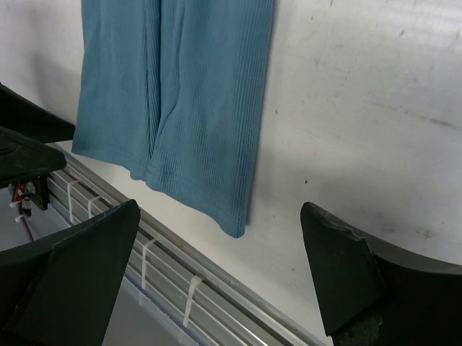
Compute the lateral displacement of the blue cloth at x=174, y=70 from the center of the fingertips. No need to be exact. Tell me briefly.
Answer:
Something like 3 centimetres to the left.
Would the gripper still be short of the blue cloth at x=174, y=70 after advancing 4 centimetres in the direction it points? Yes or no?
Answer:
Yes.
